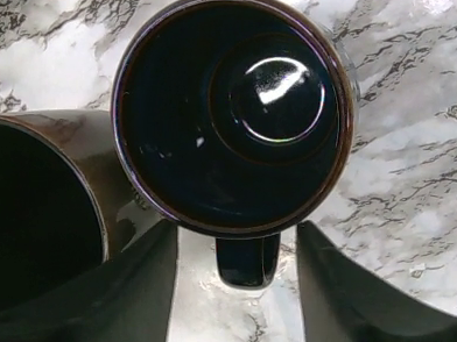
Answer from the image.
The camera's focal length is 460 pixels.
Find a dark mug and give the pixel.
(230, 112)

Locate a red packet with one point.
no red packet in this image

